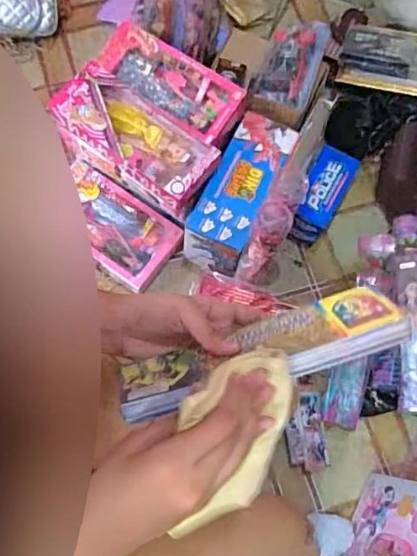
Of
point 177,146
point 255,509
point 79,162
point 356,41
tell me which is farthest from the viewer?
point 356,41

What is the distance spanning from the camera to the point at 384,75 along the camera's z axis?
1.289 meters

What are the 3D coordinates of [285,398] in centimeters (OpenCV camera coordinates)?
(5.4, 8.5, 34.5)

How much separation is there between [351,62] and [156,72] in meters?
0.523

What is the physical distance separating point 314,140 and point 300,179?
0.735 feet

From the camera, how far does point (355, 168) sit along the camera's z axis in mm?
1254

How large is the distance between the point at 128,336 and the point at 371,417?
32.90 inches

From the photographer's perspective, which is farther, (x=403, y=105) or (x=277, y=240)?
(x=403, y=105)

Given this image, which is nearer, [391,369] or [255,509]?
[255,509]

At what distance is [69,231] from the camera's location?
117.9 cm

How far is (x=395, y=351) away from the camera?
3.464ft

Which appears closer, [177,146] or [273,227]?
[273,227]

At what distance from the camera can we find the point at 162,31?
1.168 meters

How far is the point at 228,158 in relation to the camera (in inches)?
43.38

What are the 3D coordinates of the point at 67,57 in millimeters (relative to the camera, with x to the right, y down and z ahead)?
(-394, -610, 1422)

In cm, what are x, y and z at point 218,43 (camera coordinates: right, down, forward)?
(2.1, -56.0, 124.4)

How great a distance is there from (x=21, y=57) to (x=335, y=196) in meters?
0.948

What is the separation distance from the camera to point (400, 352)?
1.047 metres

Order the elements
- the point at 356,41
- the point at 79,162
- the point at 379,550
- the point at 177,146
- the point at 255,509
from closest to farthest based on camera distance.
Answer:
the point at 255,509 < the point at 379,550 < the point at 177,146 < the point at 79,162 < the point at 356,41

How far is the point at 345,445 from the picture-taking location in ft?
3.466

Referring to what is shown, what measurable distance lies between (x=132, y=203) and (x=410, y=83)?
2.404 ft

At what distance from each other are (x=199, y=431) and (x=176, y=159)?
2.665 ft

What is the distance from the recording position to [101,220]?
1.182m
